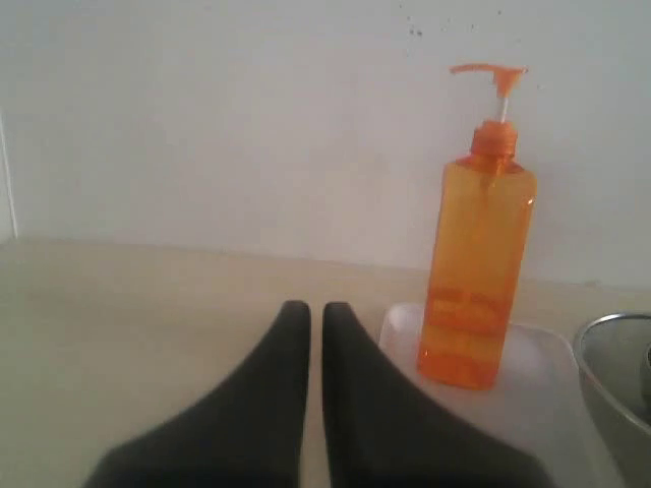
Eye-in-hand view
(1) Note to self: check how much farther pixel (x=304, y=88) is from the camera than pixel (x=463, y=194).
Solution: approx. 0.209 m
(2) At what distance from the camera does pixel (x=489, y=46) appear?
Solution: approx. 0.573 m
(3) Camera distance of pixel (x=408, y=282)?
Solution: approx. 0.667 m
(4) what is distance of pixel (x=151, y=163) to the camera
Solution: approx. 0.650 m
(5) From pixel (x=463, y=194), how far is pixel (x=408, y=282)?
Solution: approx. 0.292 m
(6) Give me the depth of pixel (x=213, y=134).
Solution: approx. 0.630 m
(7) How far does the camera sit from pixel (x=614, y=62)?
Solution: approx. 0.574 m
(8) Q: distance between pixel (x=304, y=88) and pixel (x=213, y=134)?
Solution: approx. 0.130 m
